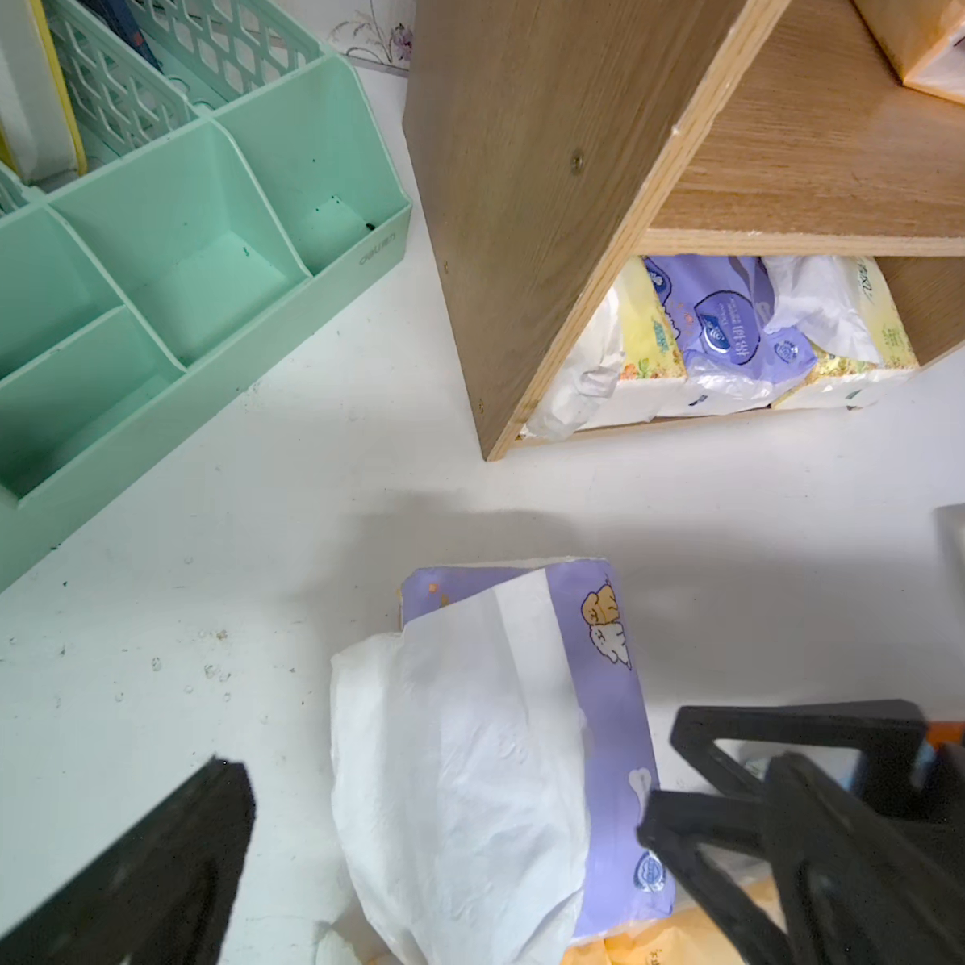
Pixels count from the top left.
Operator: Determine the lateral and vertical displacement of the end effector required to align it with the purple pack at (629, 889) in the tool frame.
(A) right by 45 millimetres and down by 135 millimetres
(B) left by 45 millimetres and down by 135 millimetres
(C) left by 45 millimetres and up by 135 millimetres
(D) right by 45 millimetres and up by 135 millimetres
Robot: A
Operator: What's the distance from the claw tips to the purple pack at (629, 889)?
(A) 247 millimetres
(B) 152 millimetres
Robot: B
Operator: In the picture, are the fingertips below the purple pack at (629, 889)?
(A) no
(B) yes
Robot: A
